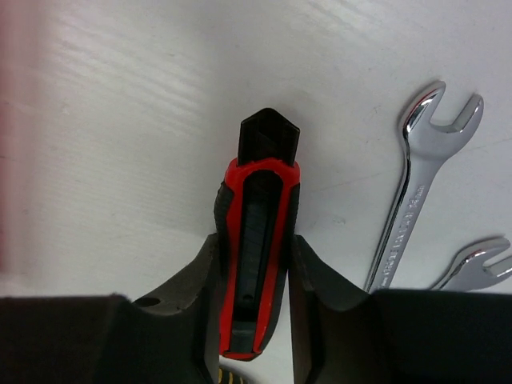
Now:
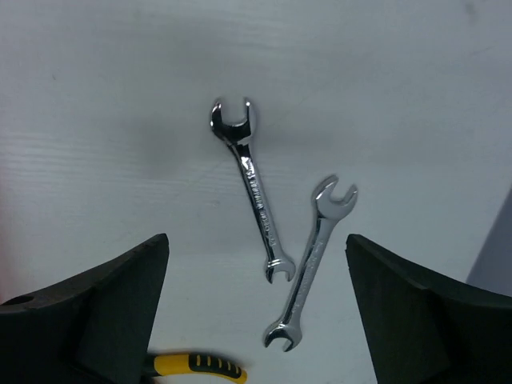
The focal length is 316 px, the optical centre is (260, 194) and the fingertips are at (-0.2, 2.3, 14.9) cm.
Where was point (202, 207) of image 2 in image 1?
[326, 220]
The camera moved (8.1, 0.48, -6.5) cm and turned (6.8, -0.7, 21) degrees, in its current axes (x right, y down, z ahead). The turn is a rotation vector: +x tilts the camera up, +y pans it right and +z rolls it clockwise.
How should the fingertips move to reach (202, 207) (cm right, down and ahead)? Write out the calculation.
Same point in image 1: (326, 220)
Lens distortion: small
With the camera's turn undone = (326, 220) rotated by (-6.8, 0.7, -21) degrees = (343, 231)
Shift in x = 343 - 202 = 141 px
Pixels from centre = 343 - 260 = 83 px
Depth = (focal length * move right - pixels from centre * move ahead) / shift = (316 * 8.1 - 83 * (-6.5)) / 141 = (2559.6 - (-539.5)) / 141 = 3099.1 / 141 = 22.0 cm
Right of the camera = (x - centre x) * depth / focal length = (202 - 260) * 22.0 / 316 = -4.0 cm
Down from the camera = (y - centre y) * depth / focal length = (207 - 194) * 22.0 / 316 = 0.9 cm
From the fingertips = (right, down, depth) - fingertips = (-4.0, 0.9, 22.0) - (-0.2, 2.3, 14.9) = (-3.8, -1.4, 7.1) cm
Between the fingers? no
